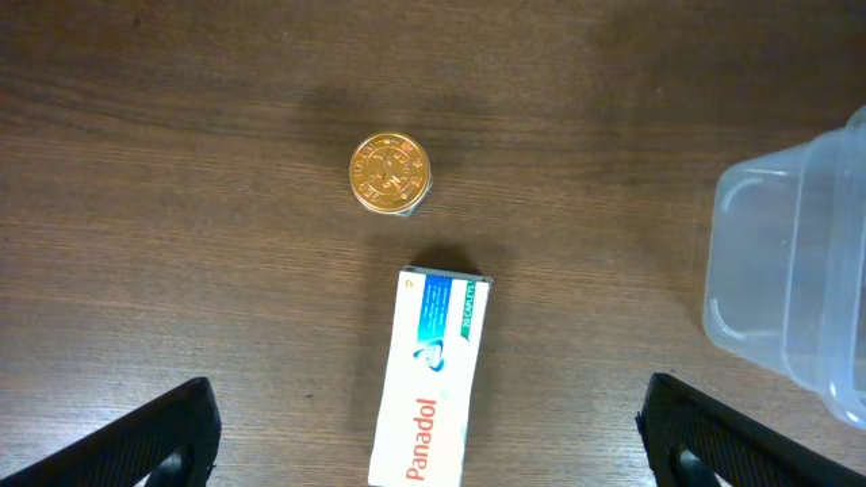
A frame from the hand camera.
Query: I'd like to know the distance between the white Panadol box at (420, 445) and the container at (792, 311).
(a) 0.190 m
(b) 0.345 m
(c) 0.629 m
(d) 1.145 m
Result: a
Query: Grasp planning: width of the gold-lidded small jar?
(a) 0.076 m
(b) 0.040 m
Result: b
